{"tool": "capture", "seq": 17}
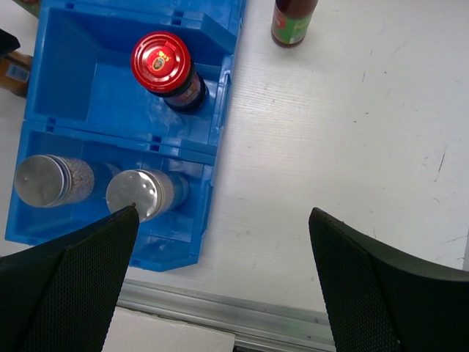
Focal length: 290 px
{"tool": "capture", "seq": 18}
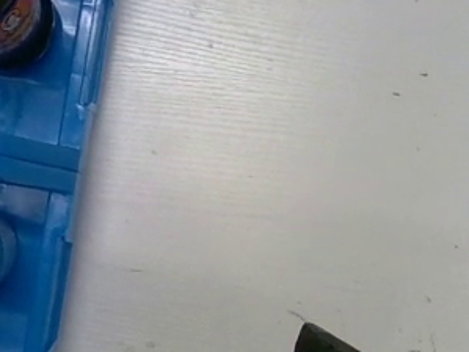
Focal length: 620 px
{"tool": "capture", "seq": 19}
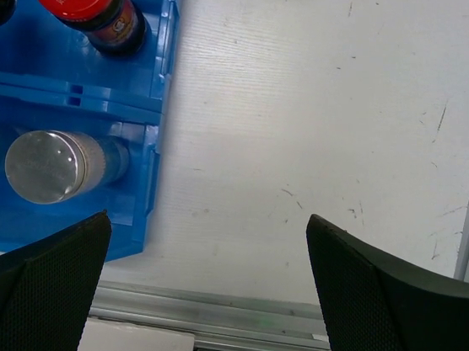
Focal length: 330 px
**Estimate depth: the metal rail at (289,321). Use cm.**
The camera is 42.8 cm from the metal rail at (289,321).

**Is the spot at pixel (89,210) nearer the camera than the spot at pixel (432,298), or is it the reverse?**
The spot at pixel (432,298), I think.

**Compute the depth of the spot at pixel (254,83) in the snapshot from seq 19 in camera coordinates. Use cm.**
I'd say 40.1 cm.

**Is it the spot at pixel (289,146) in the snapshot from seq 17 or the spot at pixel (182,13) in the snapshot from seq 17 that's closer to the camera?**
the spot at pixel (182,13) in the snapshot from seq 17

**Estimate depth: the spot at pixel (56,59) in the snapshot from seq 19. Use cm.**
Close to 38.4 cm.

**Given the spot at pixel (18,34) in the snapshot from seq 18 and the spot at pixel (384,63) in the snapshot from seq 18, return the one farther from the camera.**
The spot at pixel (384,63) in the snapshot from seq 18 is further.

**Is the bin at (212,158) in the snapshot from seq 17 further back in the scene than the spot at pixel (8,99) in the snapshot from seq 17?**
No

